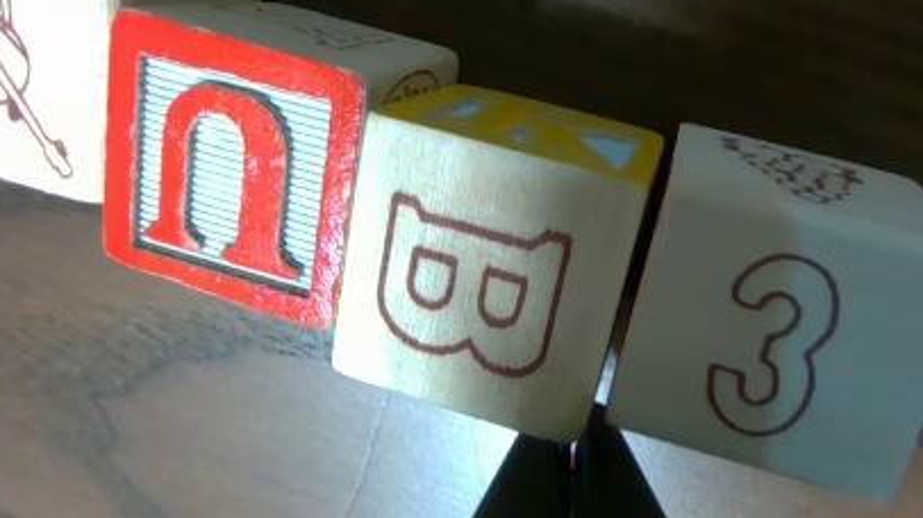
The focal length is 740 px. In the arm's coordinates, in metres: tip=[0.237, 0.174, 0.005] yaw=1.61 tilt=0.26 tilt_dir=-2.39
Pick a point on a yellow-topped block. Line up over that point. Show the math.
Yellow-topped block: pixel (589, 148)
Where the gripper would land: (575, 402)
Offset right in the image ~ 0.005 m
Offset up in the image ~ 0.043 m
Image right, in the arm's axes = (cos(yaw), sin(yaw)) = (cos(1.61), sin(1.61)) = (-0.039, 0.999)
Image up, in the arm's axes = (-sin(yaw), cos(yaw)) = (-0.999, -0.039)
Move = offset right * image right + offset up * image up = 0.005 * (-0.039, 0.999) + 0.043 * (-0.999, -0.039) = (-0.043, 0.003) m
Target = tip + move = (0.237, 0.174) + (-0.043, 0.003) = (0.194, 0.177) m
Distance to move = sqrt((-0.043)**2 + 0.003**2) = 0.043 m
Lined up before the move (within 0.02 m)? 0.043 >= 0.02, so no
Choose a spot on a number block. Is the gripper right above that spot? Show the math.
Number block: pixel (817, 271)
Where the gripper would land: (575, 402)
Offset right in the image ~ 0.028 m
Offset up in the image ~ 0.033 m
Image right, in the arm's axes = (cos(yaw), sin(yaw)) = (cos(1.61), sin(1.61)) = (-0.039, 0.999)
Image up, in the arm's axes = (-sin(yaw), cos(yaw)) = (-0.999, -0.039)
Move = offset right * image right + offset up * image up = 0.028 * (-0.039, 0.999) + 0.033 * (-0.999, -0.039) = (-0.034, 0.027) m
Target = tip + move = (0.237, 0.174) + (-0.034, 0.027) = (0.203, 0.201) m
Distance to move = sqrt((-0.034)**2 + 0.027**2) = 0.043 m
Lined up (within 0.02 m)? 0.043 >= 0.02, so no
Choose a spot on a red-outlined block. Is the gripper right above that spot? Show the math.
Red-outlined block: pixel (235, 114)
Where the gripper would land: (575, 402)
Offset right in the image ~ -0.031 m
Offset up in the image ~ 0.047 m
Image right, in the arm's axes = (cos(yaw), sin(yaw)) = (cos(1.61), sin(1.61)) = (-0.039, 0.999)
Image up, in the arm's axes = (-sin(yaw), cos(yaw)) = (-0.999, -0.039)
Move = offset right * image right + offset up * image up = -0.031 * (-0.039, 0.999) + 0.047 * (-0.999, -0.039) = (-0.046, -0.033) m
Target = tip + move = (0.237, 0.174) + (-0.046, -0.033) = (0.191, 0.141) m
Distance to move = sqrt((-0.046)**2 + (-0.033)**2) = 0.057 m
Lined up (within 0.02 m)? 0.057 >= 0.02, so no
